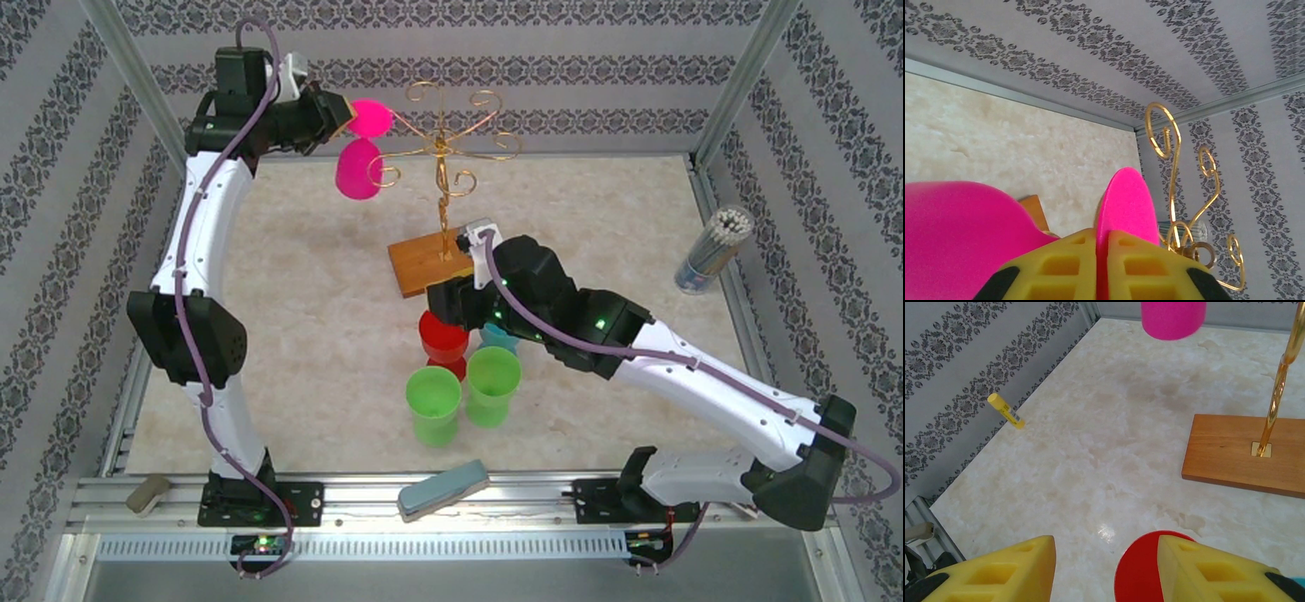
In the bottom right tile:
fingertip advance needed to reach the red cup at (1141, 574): 72 millimetres
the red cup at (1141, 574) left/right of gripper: Right
